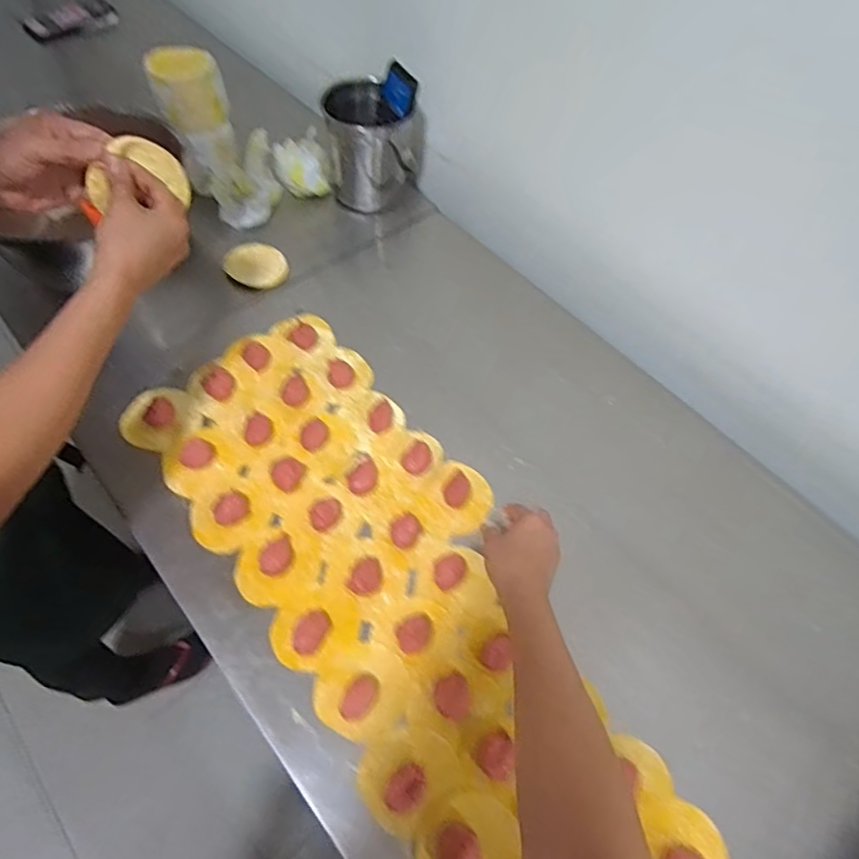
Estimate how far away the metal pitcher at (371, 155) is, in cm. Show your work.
Opposite edges: (371, 77), (371, 214)
Actual size ≈ 20.0 cm
Size in pixels = 214 − 77 = 137 px
Focal length ≈ 580 px
Depth = focal length × actual size / size in pixels = 580 × 20.0 / 137 = 84.7 cm
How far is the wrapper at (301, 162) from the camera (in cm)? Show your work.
Opposite edges: (289, 138), (317, 198)
Actual size ≈ 10.0 cm
Size in pixels = √((317 − 289)² + (198 − 138)²) = 66 px
Depth = focal length × actual size / size in pixels = 580 × 10.0 / 66 = 87.9 cm
